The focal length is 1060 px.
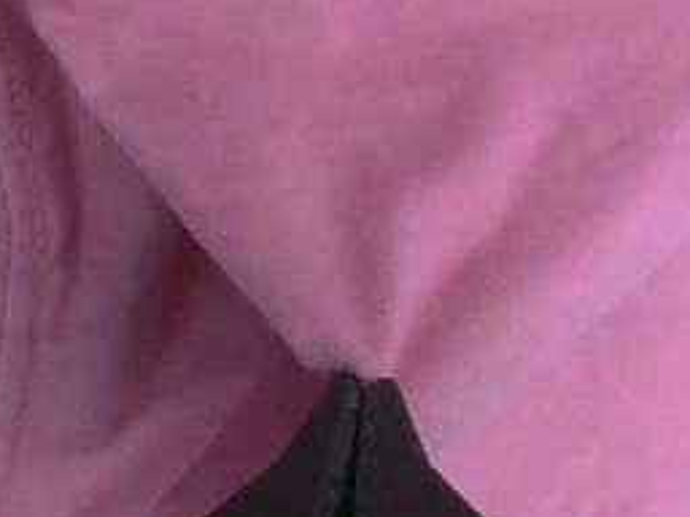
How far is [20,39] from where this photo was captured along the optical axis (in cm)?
18.8

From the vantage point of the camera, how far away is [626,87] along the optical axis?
215 millimetres

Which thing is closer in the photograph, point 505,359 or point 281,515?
point 281,515

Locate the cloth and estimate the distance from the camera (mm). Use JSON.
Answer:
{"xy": [615, 12], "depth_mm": 215}

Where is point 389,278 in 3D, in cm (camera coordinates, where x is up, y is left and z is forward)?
(-0.4, -0.9, 19.6)

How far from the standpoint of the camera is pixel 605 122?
213 millimetres

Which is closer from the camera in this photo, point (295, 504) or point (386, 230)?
point (295, 504)

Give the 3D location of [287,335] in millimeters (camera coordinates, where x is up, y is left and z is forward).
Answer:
(-14, 10, 193)

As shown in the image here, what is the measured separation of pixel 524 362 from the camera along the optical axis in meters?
0.215

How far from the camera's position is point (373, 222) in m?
0.197

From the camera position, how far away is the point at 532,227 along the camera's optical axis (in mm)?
208

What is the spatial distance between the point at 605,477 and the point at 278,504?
176 mm

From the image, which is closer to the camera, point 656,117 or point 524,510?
point 656,117

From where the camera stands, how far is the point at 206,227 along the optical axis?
18.9cm

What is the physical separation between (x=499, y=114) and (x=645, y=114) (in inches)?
1.33

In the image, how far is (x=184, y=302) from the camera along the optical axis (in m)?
0.208

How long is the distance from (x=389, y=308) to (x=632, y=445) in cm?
9.3

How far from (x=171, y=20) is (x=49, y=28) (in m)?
0.021
